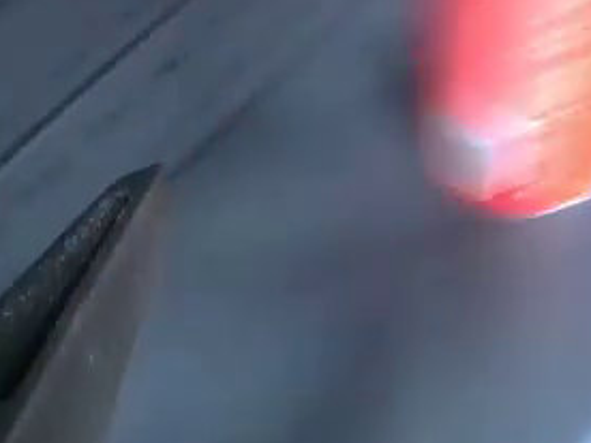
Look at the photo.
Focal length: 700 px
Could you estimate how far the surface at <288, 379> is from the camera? Its depth is about 208mm.
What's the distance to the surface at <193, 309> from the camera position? Its depth is about 224mm.
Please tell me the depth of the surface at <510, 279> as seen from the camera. Approximately 206mm.
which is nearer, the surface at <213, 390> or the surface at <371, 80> the surface at <213, 390>
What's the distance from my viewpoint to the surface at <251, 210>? 235mm or so.
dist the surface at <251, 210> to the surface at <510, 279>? I'd say 86mm.
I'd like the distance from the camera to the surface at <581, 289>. Roughly 200mm.
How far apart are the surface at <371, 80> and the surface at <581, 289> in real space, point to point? Roughly 102mm in a straight line.
